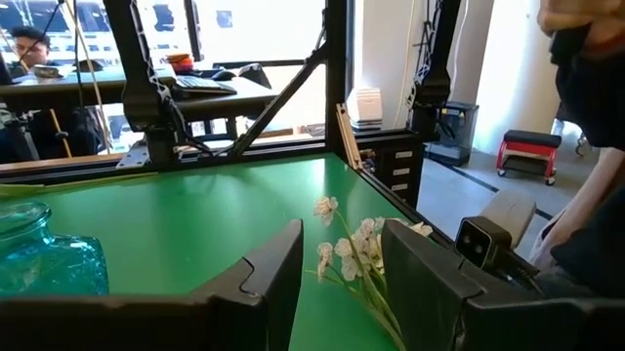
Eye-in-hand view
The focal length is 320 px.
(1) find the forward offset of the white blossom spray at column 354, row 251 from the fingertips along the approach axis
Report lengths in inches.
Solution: 7.0 in
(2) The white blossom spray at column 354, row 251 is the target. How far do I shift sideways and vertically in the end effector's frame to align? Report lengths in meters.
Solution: right by 0.028 m, down by 0.121 m
